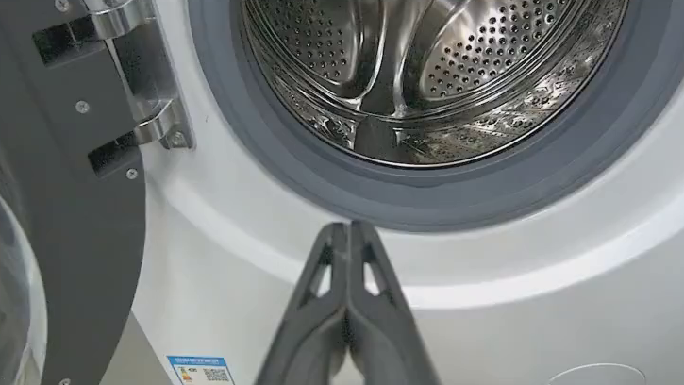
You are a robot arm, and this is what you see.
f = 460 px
Which of these is closer to the viewer: the point at column 9, row 135 or the point at column 156, row 303?
the point at column 9, row 135
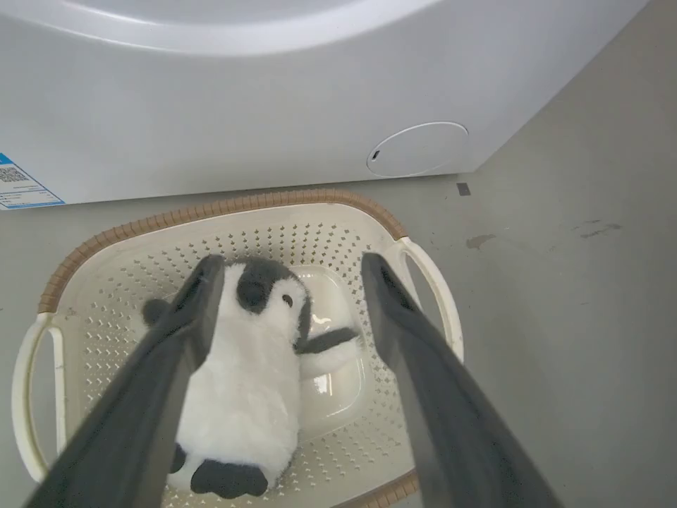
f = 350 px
Which of these is closer to the viewer: the point at column 278, row 145 or the point at column 593, row 250?
the point at column 278, row 145
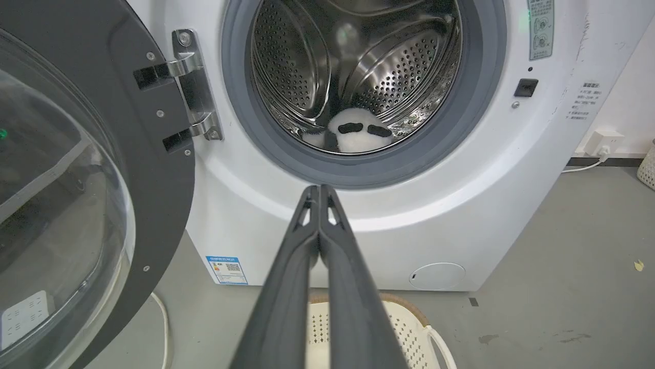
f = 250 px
Which of these is closer to the viewer: the point at column 123, row 154 or the point at column 160, row 236?
the point at column 123, row 154
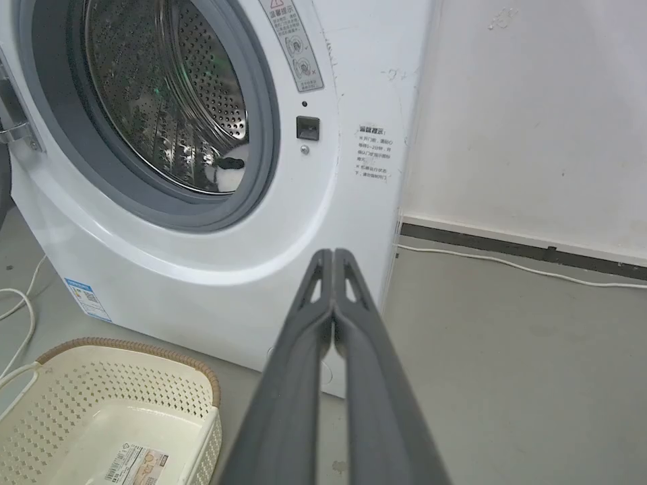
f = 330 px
Which of these is closer to the viewer: the point at column 497, row 52 or the point at column 438, row 178?
the point at column 497, row 52
